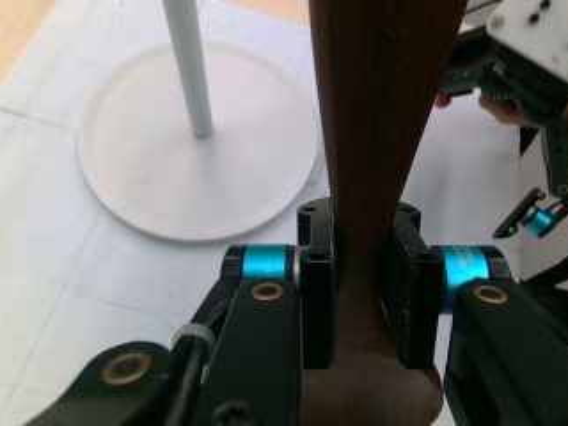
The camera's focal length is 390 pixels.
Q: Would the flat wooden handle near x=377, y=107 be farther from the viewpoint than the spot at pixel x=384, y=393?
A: no
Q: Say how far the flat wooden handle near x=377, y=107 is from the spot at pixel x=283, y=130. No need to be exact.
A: about 30 cm
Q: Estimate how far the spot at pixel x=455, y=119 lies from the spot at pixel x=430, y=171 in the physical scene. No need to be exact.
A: about 7 cm
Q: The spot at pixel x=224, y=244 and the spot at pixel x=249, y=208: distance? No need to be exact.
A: about 4 cm
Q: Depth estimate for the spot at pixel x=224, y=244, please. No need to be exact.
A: about 33 cm
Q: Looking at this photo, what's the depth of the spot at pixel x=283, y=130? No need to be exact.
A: about 36 cm
